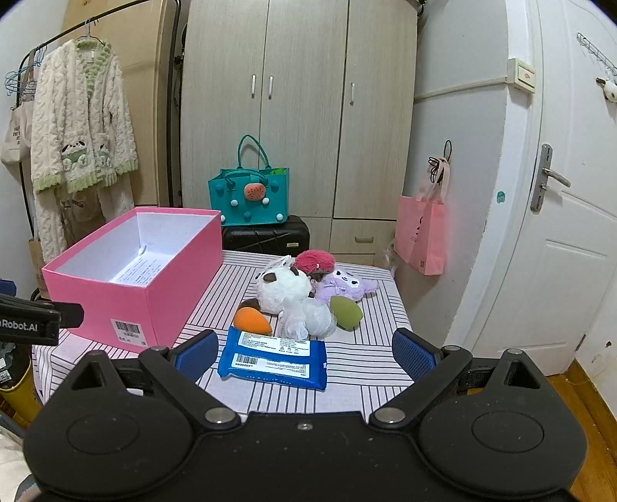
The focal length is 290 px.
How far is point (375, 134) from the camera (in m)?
1.20
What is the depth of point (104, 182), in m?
0.98
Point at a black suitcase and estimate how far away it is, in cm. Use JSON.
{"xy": [290, 238], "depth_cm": 114.1}
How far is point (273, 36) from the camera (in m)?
0.93
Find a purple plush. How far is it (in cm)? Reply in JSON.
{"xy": [339, 283], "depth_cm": 47.7}
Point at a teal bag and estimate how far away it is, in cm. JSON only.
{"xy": [247, 195], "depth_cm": 103.6}
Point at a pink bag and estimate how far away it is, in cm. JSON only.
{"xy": [420, 218], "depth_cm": 105.0}
